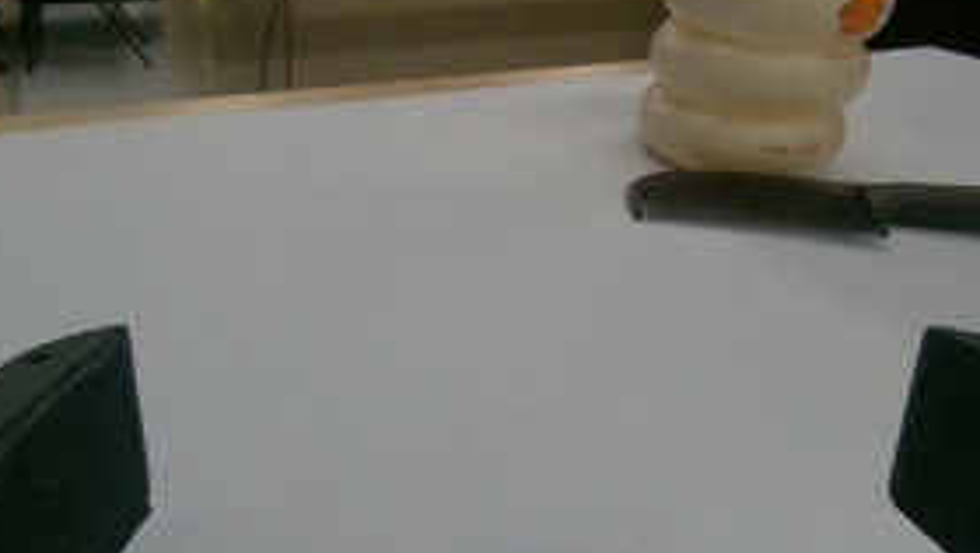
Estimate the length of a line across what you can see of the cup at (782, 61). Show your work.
Actual span ≈ 9.9 cm
Edges: (652, 40), (866, 75)
Apparent span = sqrt((866 - 652)^2 + (75 - 40)^2) = 217 px
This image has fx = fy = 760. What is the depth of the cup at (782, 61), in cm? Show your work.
Depth = focal length * actual span / apparent span = 760 * 9.9 / 217 = 34.7 cm
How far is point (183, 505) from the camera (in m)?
0.182
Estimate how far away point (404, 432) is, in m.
0.209
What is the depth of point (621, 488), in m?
0.195
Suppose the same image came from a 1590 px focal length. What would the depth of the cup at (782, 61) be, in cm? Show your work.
Depth = focal length * actual span / apparent span = 1590 * 9.9 / 217 = 72.5 cm
